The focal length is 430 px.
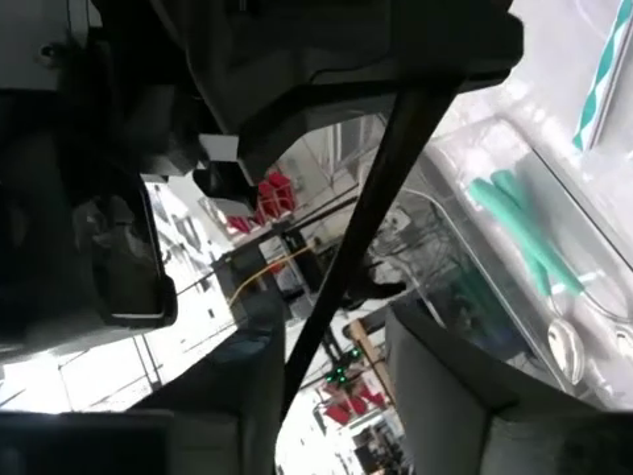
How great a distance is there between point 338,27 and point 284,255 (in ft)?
8.662

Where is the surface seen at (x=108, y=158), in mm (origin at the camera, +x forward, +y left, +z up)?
(110, 54, 21)

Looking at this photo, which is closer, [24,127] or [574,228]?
[24,127]

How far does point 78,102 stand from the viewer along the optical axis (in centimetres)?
9.4

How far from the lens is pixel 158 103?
0.351 ft

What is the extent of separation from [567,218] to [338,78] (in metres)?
0.264

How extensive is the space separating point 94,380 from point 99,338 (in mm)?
3459

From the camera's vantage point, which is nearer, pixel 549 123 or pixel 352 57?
pixel 352 57

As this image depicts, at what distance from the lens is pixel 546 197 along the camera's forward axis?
0.312 metres

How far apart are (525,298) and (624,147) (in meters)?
0.214

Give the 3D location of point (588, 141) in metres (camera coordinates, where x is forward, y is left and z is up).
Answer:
(0.244, -0.153, 0.054)

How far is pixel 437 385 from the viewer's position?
3.07 inches

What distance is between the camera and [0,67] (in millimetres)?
89

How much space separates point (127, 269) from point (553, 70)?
0.840 feet

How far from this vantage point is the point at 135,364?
10.287 feet

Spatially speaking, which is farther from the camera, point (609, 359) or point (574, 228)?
point (609, 359)

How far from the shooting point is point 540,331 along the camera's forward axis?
0.411 m

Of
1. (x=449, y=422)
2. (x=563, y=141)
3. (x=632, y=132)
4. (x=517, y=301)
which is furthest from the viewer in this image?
(x=517, y=301)

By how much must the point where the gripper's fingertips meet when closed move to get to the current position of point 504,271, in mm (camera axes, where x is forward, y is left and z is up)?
(314, -178, -13)

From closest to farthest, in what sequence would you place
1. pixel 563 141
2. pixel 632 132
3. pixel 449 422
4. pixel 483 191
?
1. pixel 449 422
2. pixel 632 132
3. pixel 563 141
4. pixel 483 191

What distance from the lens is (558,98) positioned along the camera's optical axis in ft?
0.846

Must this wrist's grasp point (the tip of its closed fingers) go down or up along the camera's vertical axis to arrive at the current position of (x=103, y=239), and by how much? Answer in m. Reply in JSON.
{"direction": "up", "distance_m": 0.020}

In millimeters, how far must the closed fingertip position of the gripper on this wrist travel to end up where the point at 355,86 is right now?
59

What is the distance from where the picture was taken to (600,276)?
301 mm

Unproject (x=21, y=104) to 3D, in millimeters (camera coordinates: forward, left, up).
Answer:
(91, 65, 29)

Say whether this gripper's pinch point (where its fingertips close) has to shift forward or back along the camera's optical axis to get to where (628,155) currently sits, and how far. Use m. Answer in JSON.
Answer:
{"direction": "forward", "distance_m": 0.123}

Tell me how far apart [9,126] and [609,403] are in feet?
1.492
